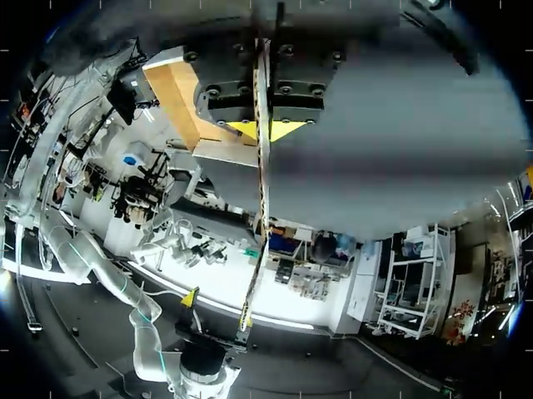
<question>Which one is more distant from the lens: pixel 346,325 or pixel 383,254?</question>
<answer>pixel 346,325</answer>
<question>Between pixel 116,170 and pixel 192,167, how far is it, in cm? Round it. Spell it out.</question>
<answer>four hundred eleven centimetres</answer>
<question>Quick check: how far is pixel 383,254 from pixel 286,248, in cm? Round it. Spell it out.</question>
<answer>two hundred forty-four centimetres</answer>
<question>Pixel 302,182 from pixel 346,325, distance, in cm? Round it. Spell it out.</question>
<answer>five hundred thirteen centimetres</answer>
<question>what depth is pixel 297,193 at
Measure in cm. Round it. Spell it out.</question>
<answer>forty-four centimetres</answer>
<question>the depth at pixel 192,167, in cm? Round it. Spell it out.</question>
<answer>one hundred sixty-six centimetres</answer>
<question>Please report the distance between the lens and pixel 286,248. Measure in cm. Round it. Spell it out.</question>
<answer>four hundred forty-one centimetres</answer>
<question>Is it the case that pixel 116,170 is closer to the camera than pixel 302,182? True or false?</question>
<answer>false</answer>
